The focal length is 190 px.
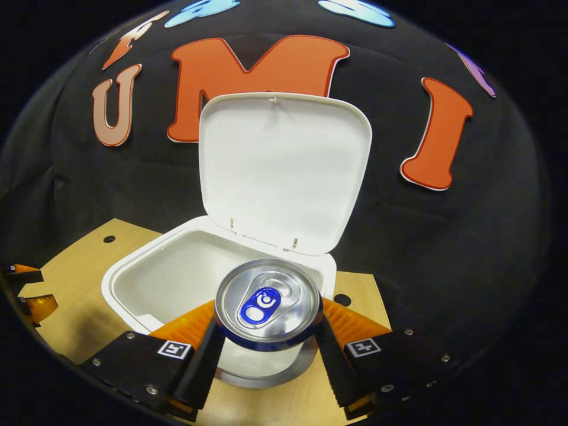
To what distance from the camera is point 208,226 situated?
24.2cm

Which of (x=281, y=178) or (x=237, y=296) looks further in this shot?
(x=281, y=178)

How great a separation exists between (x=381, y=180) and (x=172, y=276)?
412 mm

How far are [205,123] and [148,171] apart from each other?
0.342m

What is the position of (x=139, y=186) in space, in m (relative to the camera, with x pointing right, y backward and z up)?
(-0.425, -0.437, 0.096)

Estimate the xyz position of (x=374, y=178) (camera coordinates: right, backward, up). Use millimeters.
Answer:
(185, -347, 79)

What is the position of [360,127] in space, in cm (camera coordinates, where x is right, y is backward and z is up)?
(6.9, -14.1, 8.4)

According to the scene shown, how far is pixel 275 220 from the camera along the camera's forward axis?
217mm

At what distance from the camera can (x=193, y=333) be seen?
7.8 centimetres

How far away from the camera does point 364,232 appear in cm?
43.4

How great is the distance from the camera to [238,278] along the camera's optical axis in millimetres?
106

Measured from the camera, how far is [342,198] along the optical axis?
0.179m

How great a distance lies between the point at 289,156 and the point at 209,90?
0.255m

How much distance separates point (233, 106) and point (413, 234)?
0.499m

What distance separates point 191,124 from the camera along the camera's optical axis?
0.311 m

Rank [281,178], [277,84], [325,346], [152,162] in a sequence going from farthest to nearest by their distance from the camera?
[152,162], [277,84], [281,178], [325,346]

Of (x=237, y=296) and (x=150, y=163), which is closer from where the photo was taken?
(x=237, y=296)

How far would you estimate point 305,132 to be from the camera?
16.3cm

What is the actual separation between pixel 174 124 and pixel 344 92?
1.132 feet

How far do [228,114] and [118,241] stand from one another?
0.649m

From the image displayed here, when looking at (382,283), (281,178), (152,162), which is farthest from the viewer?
(382,283)

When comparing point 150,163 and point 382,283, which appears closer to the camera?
point 150,163

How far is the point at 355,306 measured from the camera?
0.416 metres
